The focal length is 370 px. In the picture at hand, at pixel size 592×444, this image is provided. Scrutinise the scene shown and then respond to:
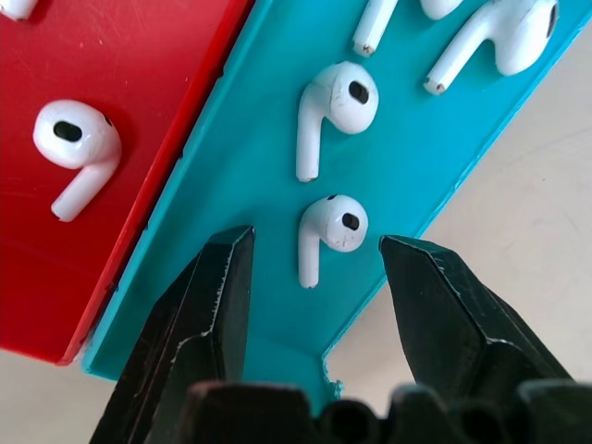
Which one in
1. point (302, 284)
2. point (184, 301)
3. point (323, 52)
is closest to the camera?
point (184, 301)

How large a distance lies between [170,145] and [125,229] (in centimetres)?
1.9

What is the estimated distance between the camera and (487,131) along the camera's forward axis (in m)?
0.103

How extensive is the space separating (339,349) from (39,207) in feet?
0.323

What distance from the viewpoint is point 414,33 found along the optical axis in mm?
92

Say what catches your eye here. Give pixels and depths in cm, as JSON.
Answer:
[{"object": "earbuds", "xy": [327, 229], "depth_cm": 9.6}]

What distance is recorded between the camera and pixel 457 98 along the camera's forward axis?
3.89 inches

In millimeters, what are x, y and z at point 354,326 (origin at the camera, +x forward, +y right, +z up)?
(120, 21, -34)

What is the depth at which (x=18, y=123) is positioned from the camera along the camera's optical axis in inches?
3.40

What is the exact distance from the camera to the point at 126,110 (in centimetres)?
8.8

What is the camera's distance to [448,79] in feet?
0.303

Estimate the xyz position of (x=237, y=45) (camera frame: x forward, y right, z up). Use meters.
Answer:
(0.075, -0.011, 0.036)

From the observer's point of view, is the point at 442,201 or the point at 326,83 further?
the point at 442,201

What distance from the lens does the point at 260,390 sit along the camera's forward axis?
0.053 metres

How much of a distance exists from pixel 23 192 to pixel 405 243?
9.9 centimetres

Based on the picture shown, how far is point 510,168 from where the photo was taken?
10.8 cm

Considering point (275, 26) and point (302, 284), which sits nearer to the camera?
point (275, 26)
